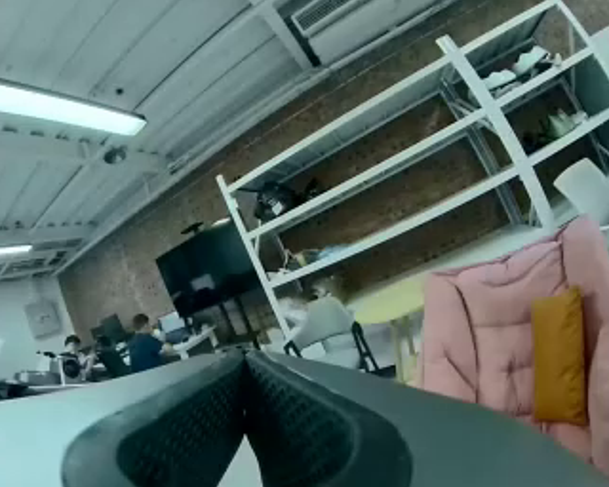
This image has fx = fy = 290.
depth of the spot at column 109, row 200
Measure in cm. ~344.3 cm
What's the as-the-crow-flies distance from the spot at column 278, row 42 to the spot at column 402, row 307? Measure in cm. ~227.8 cm
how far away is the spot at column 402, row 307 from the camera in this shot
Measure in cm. ~134.8 cm
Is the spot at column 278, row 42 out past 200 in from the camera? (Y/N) N
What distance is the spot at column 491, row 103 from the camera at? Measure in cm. ~159.9 cm
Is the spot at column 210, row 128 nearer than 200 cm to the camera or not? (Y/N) N
